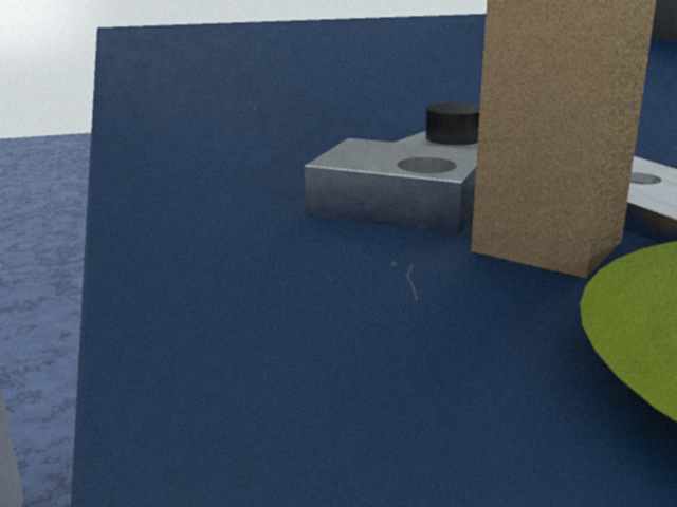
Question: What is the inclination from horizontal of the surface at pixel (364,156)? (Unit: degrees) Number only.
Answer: 0

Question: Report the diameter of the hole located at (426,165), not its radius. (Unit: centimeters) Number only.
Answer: 3

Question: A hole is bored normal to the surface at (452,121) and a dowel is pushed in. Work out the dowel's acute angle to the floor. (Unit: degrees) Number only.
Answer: 0

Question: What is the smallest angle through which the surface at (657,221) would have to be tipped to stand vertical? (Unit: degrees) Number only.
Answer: 0

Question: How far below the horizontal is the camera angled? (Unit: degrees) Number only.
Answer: 22

